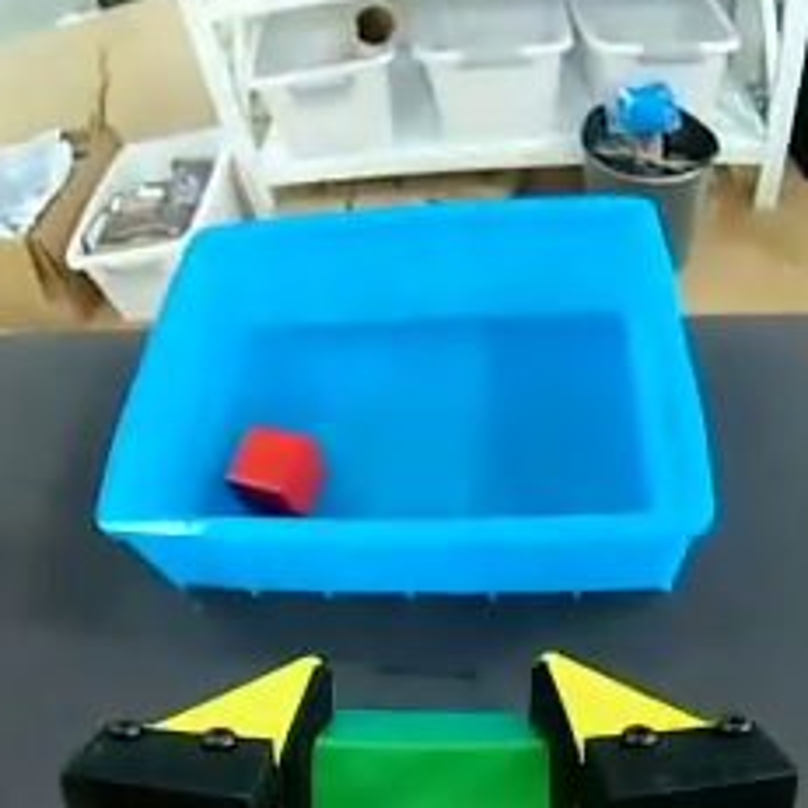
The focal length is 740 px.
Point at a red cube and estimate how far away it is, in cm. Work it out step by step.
Location: (274, 473)
Edges: (236, 460), (315, 486)
Span in pixels = √((315 - 236)² + (486 - 460)²) = 83 px
Real span ≈ 3.6 cm
Depth = focal length · real span / span in pixels = 740 · 3.6 / 83 = 32.1 cm
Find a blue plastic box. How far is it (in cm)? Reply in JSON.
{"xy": [484, 372], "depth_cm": 36.1}
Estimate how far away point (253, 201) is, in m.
1.567
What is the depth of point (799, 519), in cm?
29.8
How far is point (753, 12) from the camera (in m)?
1.375
